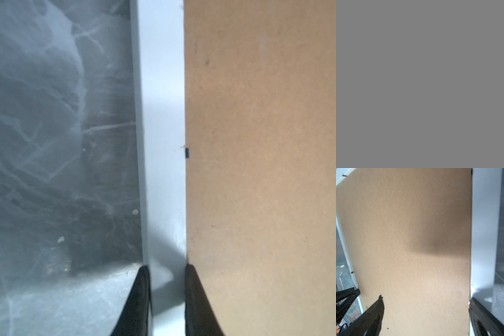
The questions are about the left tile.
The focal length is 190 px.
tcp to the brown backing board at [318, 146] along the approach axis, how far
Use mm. 33 millimeters
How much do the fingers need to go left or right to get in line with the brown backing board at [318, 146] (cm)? Right by 8.2 centimeters
